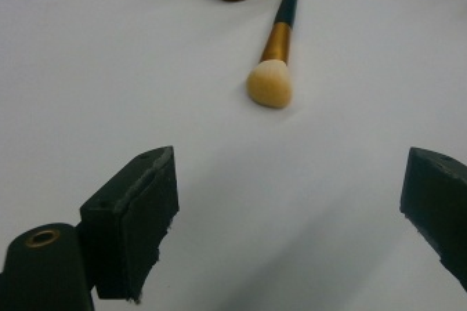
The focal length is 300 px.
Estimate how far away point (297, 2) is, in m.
0.28
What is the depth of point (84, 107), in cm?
21.5
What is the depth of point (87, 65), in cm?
23.8
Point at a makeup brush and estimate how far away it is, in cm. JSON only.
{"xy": [268, 79], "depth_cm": 19.9}
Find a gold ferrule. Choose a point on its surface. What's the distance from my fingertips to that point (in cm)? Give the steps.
Where the fingertips would meet: at (289, 165), depth ≈ 11.4 cm
Gold ferrule: at (277, 49), depth ≈ 22.3 cm
Forward = object depth - fingertip depth = 22.3 - 11.4 = 10.9 cm
Right of the fingertips ≈ 0.0 cm
Down from the fingertips ≈ -7.9 cm
Straight-line distance = √(forward² + right² + down²) = √(10.9² + 0.0² + (-7.9)²) = 13.5 cm
